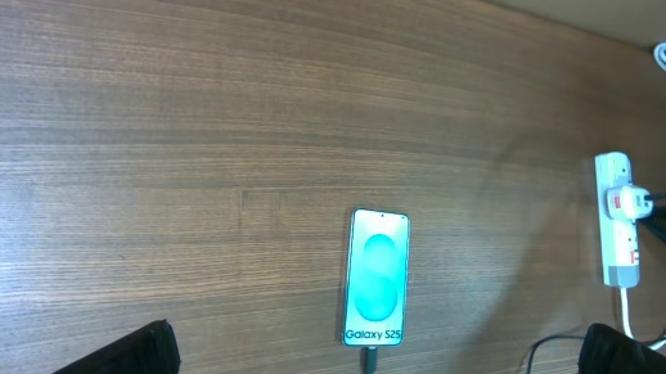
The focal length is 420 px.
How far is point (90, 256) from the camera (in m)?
0.348
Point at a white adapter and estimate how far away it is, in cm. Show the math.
Pixel: (613, 176)
Endpoints: (621, 153), (628, 286)
Span in the image = sqrt((628 - 621)^2 + (286 - 153)^2) = 133 px
Physical span: about 20.2 cm
Distance from the camera = focal length * physical span / span in the image = 420 * 20.2 / 133 = 63.8 cm
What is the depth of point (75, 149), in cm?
35.3
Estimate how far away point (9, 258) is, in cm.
32.5
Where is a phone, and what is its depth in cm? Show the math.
Pixel: (379, 229)
Endpoints: (373, 346), (381, 212)
Span in the image = sqrt((381 - 373)^2 + (346 - 212)^2) = 134 px
Physical span: about 14.4 cm
Distance from the camera = focal length * physical span / span in the image = 420 * 14.4 / 134 = 45.1 cm
